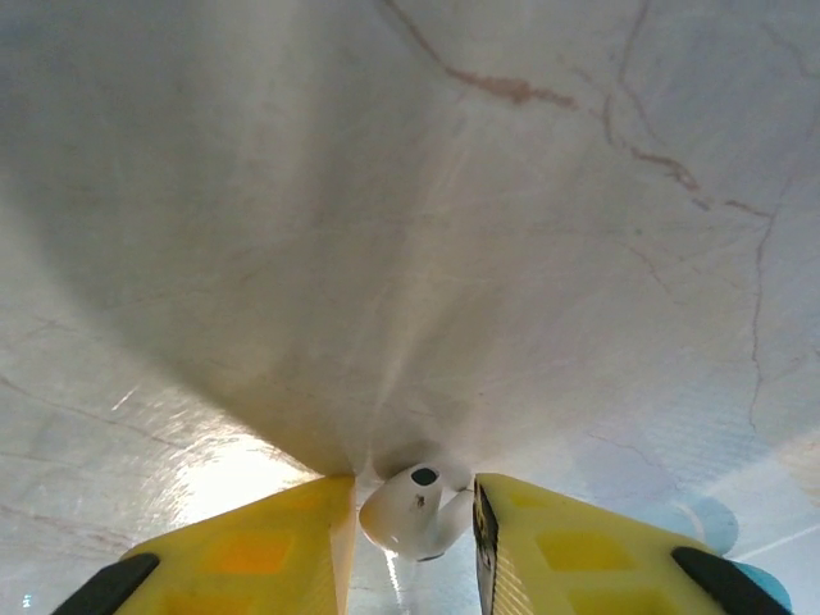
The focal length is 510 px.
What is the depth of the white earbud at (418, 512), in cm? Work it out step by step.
True size: about 1.5 cm
Opposite edges: (383, 548), (444, 488)
Size in pixels = sqrt((444 - 383)^2 + (548 - 488)^2) = 86 px
Depth = focal length * true size / size in pixels = 510 * 1.5 / 86 = 8.9 cm
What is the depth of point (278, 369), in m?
0.062
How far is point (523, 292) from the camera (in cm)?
6.3
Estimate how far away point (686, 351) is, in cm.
8.8
